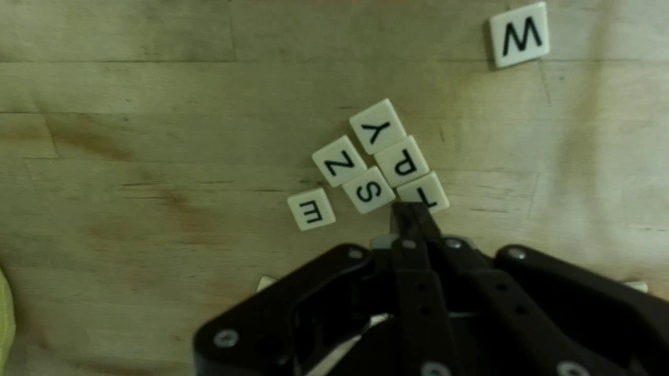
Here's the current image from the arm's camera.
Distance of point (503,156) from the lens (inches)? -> 6.5
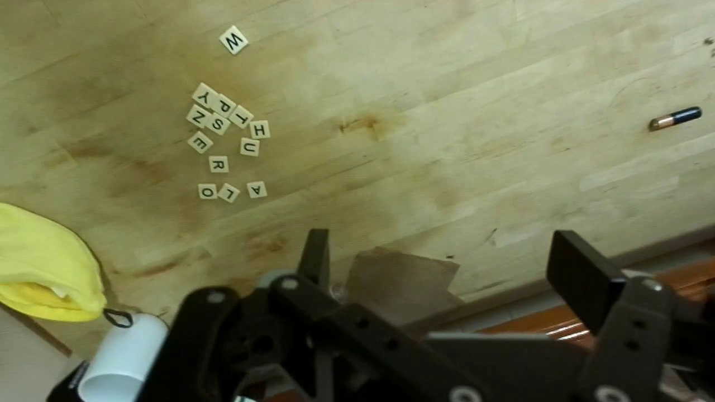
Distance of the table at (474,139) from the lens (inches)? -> 18.2
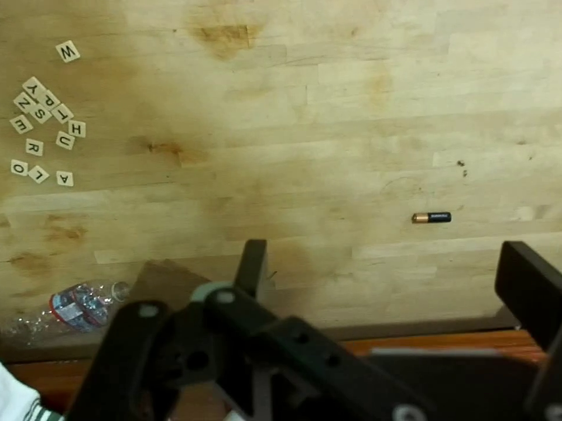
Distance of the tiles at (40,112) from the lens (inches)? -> 20.3
